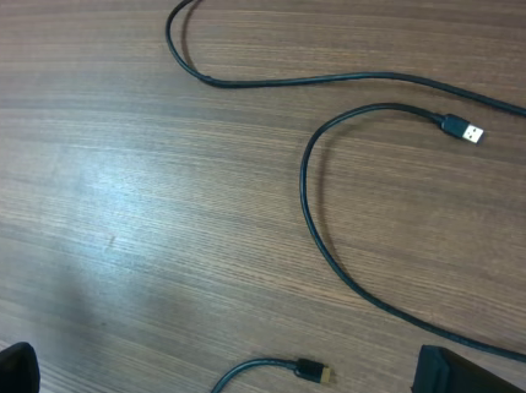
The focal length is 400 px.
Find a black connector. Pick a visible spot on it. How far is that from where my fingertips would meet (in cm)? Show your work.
Where the fingertips would meet: at (231, 365), depth ≈ 9.5 cm
Black connector: at (312, 371), depth ≈ 31.8 cm
Ahead = object depth - fingertip depth = 31.8 - 9.5 = 22.3 cm
Right of the fingertips ≈ 6.4 cm
Down from the fingertips ≈ 8.7 cm
Distance = sqrt(ahead^2 + right^2 + down^2) = sqrt(22.3^2 + 6.4^2 + 8.7^2) = 24.8 cm
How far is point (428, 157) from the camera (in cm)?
34.2
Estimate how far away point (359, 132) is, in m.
0.365
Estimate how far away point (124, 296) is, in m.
0.386
